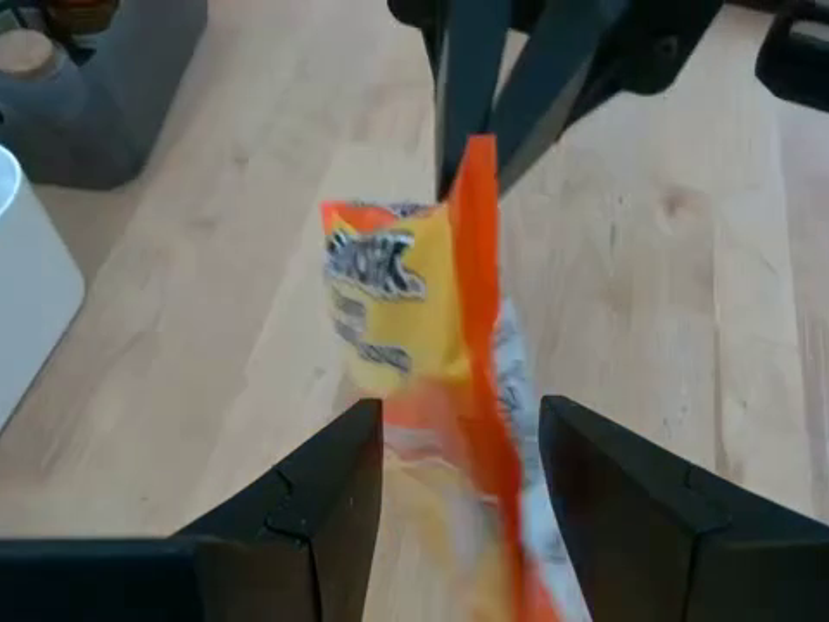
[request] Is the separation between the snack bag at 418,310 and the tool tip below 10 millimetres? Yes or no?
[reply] No
